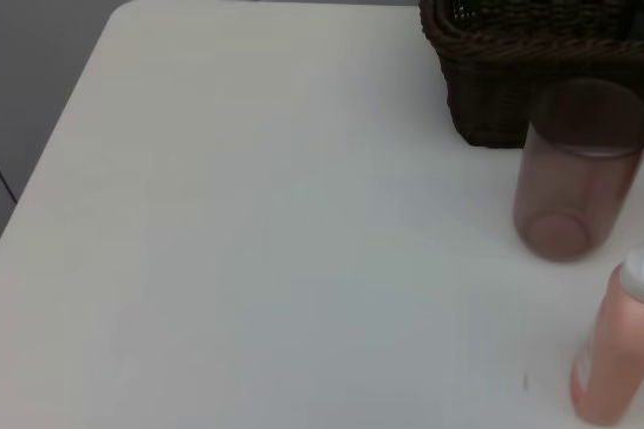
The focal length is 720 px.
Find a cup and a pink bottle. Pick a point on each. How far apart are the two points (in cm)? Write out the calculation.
Cup: at (577, 164), depth ~ 39.4 cm
Pink bottle: at (625, 336), depth ~ 33.6 cm
Offset in the image plane ~ 8.9 cm
Depth offset = 39.4 - 33.6 = 5.8 cm
Straight-line distance = sqrt(offset in the image plane**2 + depth offset**2) = sqrt(8.9**2 + 5.8**2) = 10.6 cm
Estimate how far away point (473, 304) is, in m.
0.45
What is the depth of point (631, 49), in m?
0.45
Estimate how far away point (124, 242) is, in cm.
48.5
